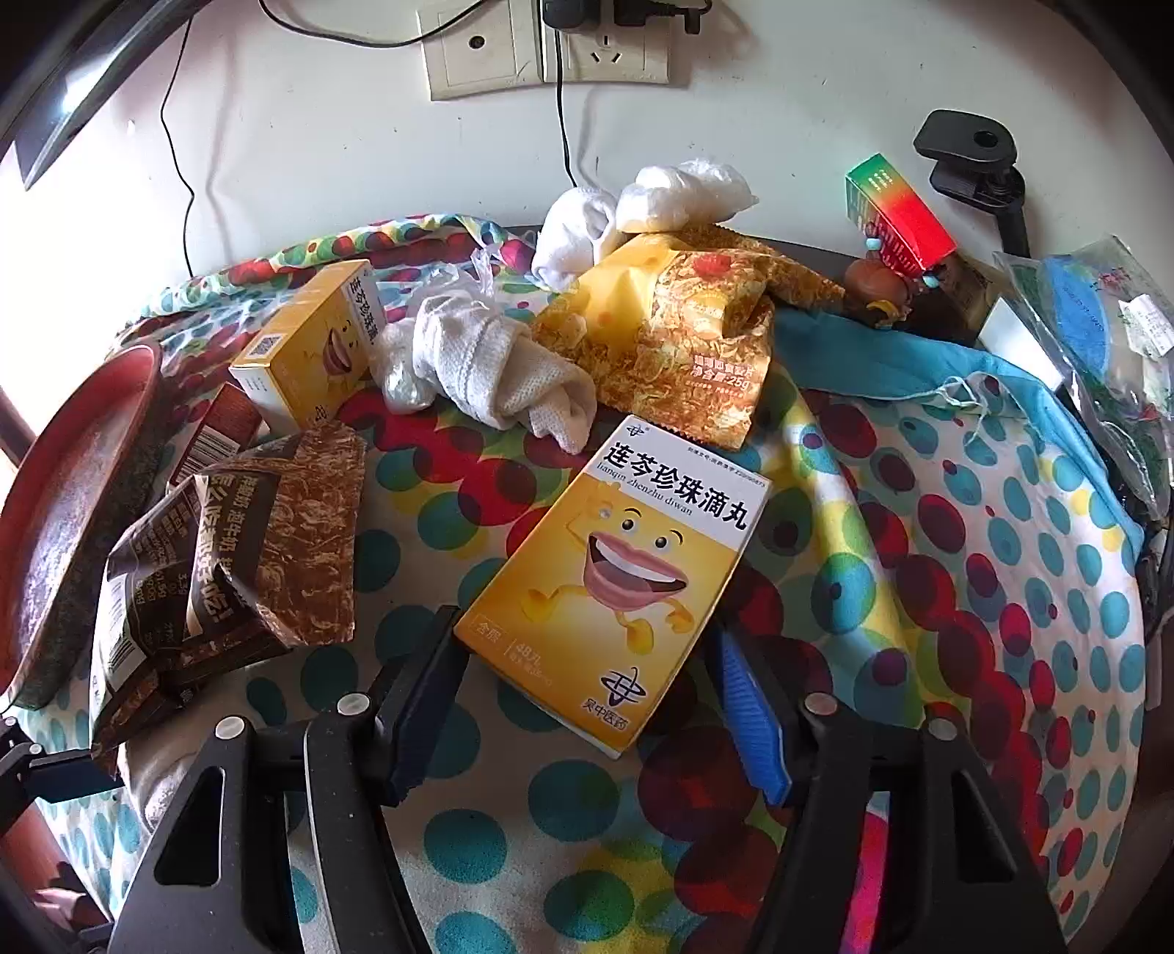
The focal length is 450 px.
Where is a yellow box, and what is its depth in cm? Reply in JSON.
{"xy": [613, 579], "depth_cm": 11.1}
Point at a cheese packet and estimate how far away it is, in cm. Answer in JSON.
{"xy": [682, 338], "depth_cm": 16.3}
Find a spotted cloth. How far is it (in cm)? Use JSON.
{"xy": [954, 557], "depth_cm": 13.7}
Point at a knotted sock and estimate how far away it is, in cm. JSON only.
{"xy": [507, 374], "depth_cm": 15.0}
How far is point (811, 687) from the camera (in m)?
0.116
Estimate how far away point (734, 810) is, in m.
0.099
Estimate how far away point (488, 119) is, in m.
0.239
